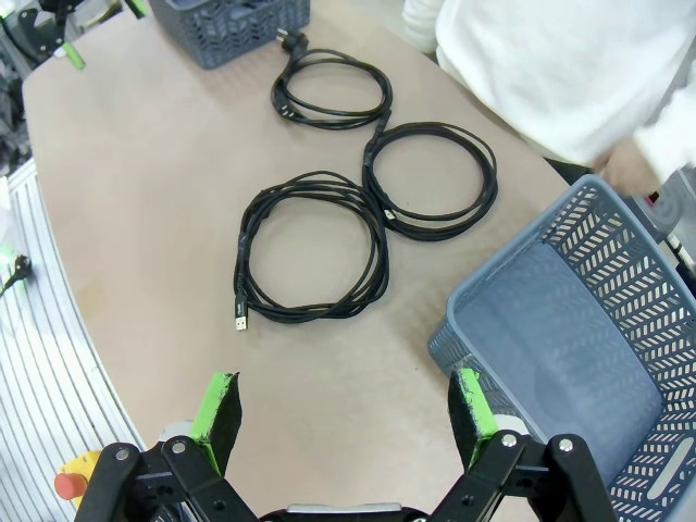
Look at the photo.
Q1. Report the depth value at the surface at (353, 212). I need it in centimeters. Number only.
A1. 44.1

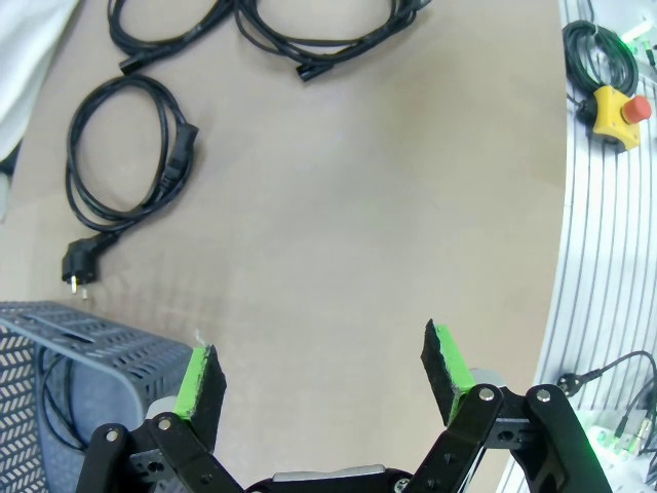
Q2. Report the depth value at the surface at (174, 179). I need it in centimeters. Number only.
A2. 29.7

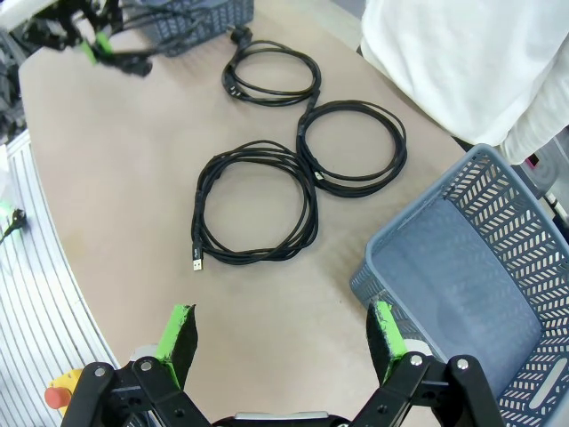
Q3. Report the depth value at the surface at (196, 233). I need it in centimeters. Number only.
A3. 38.9

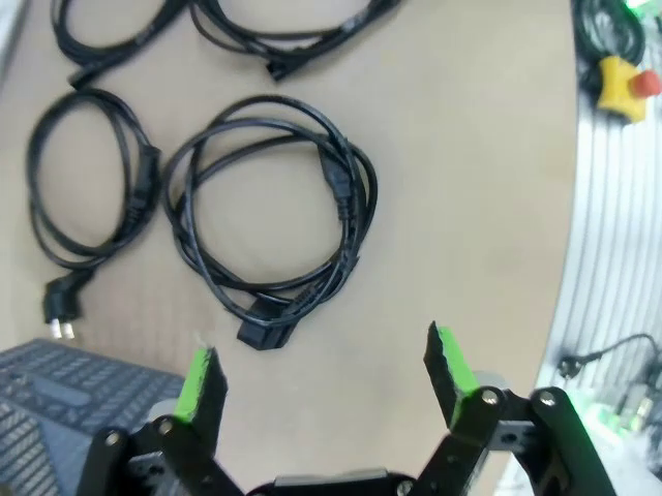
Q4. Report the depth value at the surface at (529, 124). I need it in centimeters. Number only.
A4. 27.8

